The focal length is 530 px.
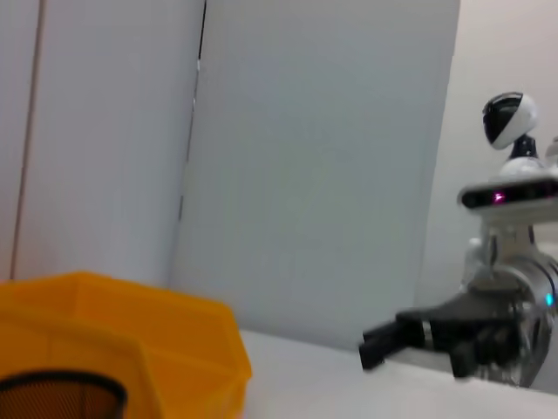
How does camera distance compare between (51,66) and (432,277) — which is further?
(432,277)

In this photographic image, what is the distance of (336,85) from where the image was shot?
82.8cm

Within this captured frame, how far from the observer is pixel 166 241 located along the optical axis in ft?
2.841

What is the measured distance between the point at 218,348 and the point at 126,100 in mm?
348

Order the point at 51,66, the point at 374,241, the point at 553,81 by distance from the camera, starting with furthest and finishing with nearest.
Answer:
the point at 553,81, the point at 374,241, the point at 51,66

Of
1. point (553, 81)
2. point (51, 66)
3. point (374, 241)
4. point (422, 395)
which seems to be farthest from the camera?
point (553, 81)

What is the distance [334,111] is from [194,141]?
23.9 cm

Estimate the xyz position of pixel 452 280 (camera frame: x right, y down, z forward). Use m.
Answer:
(0.838, 0.323, 2.505)

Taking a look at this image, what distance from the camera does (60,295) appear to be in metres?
0.540

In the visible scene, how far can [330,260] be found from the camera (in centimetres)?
83.5

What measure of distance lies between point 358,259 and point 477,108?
193.0cm

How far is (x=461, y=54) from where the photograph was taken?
8.206ft

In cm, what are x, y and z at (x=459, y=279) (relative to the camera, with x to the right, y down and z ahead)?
(86.8, 31.7, 249.7)

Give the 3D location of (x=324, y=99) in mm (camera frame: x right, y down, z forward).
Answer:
(81, -176, 833)

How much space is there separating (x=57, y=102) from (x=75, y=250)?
6.67 inches

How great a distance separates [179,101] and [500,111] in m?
1.482

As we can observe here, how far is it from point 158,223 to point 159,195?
4.3cm

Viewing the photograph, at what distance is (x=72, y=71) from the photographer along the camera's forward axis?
0.559 meters

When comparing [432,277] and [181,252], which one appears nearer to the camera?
[181,252]

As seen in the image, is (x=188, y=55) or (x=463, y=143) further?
(x=463, y=143)

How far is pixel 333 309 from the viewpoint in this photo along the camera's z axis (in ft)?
2.742

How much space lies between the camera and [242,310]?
872 millimetres

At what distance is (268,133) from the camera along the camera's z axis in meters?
0.859
